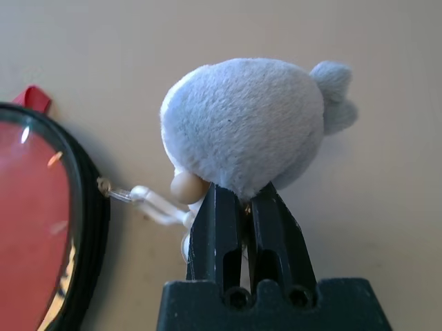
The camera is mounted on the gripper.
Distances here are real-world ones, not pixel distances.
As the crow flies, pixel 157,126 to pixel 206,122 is 10 cm.
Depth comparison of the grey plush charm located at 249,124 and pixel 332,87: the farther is pixel 332,87.
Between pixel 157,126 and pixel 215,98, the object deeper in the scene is pixel 157,126.
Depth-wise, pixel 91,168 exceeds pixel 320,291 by 11 cm.
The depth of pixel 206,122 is 10 cm.
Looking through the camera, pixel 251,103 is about 10 cm away.
